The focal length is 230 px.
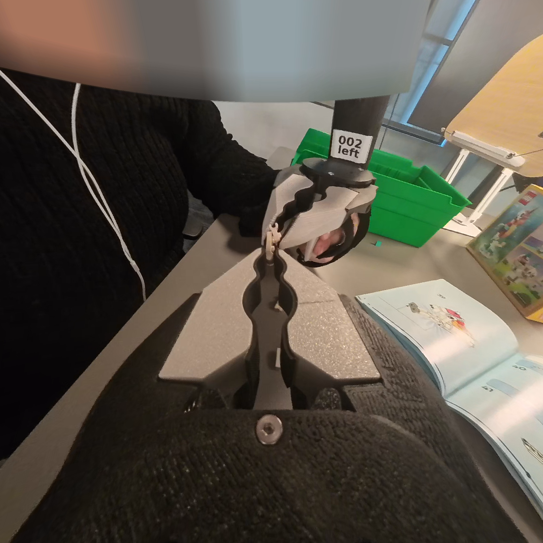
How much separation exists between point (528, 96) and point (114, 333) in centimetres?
84.6

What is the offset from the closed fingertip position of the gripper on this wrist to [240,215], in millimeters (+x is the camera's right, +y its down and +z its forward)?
(-45, -69, 183)

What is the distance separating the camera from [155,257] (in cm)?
25.1

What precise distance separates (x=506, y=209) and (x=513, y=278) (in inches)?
5.56

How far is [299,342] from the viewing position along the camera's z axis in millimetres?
75

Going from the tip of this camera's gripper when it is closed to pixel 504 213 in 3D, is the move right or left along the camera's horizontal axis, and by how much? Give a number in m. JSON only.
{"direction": "right", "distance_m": 0.435}

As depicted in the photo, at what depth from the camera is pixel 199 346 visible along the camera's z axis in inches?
2.91

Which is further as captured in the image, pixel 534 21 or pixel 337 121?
pixel 534 21

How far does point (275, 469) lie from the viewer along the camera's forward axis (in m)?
0.044

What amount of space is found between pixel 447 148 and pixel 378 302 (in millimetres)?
3078

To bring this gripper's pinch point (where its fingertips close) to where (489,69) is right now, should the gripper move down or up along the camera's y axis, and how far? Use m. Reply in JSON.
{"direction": "up", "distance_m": 0.933}

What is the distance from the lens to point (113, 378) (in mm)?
65

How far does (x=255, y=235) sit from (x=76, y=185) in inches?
7.90

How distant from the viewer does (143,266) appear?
234 millimetres

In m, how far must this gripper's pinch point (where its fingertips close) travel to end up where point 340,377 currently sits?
0.101

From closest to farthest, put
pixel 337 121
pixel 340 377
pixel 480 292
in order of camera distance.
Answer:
pixel 340 377 → pixel 337 121 → pixel 480 292

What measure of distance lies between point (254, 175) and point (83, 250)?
0.781ft

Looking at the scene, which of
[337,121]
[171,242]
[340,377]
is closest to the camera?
[340,377]

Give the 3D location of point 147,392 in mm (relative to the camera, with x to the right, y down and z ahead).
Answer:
(-33, 33, 61)

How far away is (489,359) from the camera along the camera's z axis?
0.818 ft

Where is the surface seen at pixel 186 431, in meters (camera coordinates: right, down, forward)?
(-0.019, 0.035, 0.050)

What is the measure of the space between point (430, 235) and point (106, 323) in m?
0.490

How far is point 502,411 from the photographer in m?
0.198

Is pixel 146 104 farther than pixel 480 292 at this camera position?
No

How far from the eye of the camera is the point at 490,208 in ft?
7.139

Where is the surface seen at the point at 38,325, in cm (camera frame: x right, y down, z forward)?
(-16.3, 3.8, 15.9)

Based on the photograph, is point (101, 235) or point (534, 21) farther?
point (534, 21)
